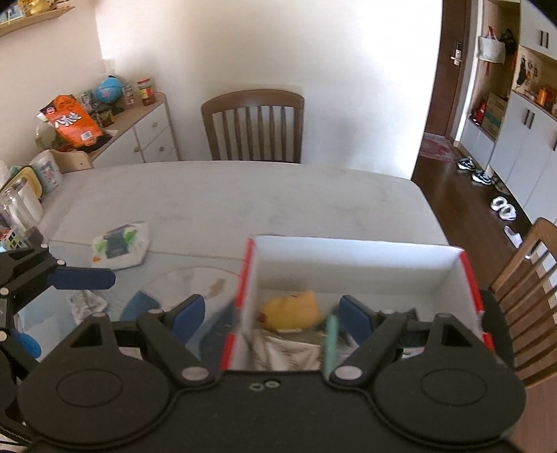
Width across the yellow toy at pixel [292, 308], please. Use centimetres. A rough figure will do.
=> 4 cm
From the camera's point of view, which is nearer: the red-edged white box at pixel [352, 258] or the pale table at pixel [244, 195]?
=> the red-edged white box
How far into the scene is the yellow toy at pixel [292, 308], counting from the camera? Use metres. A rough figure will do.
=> 0.30 m
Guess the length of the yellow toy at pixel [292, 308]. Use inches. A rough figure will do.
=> 3 in
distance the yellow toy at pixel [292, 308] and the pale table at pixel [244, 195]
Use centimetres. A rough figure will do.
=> 30 cm
